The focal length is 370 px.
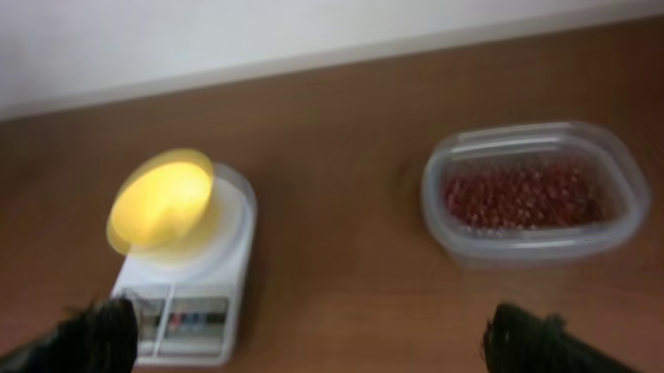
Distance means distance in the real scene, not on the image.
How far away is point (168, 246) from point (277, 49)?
1.306 feet

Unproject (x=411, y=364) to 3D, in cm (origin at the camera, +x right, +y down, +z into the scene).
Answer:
(6.7, 15.2, 31.9)

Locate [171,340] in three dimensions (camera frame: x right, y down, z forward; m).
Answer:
(-0.159, 0.152, 0.357)

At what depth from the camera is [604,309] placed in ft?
1.041

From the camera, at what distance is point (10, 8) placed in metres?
0.573

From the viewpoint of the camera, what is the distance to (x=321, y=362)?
33.4 cm

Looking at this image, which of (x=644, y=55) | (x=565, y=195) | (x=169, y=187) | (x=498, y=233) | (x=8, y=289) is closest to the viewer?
(x=498, y=233)

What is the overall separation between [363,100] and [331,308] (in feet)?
1.038

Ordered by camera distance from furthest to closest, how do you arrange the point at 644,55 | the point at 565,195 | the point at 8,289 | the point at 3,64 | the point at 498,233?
1. the point at 3,64
2. the point at 644,55
3. the point at 8,289
4. the point at 565,195
5. the point at 498,233

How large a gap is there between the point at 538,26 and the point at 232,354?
614mm

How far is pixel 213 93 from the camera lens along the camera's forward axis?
2.130 ft

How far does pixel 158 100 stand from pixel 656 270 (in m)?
0.733

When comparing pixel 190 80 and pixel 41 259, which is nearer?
pixel 41 259

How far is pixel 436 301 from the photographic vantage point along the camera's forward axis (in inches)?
13.69

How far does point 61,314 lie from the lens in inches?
16.52

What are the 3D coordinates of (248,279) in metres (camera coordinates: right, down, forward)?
(-0.092, 0.101, 0.402)

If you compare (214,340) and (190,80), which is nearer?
(214,340)

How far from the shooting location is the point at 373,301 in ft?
1.177

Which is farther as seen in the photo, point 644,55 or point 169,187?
point 644,55

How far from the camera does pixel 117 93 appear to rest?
70.3 centimetres

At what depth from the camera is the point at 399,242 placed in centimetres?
39.3

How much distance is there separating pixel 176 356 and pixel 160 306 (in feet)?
0.185

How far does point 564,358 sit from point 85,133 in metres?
0.777
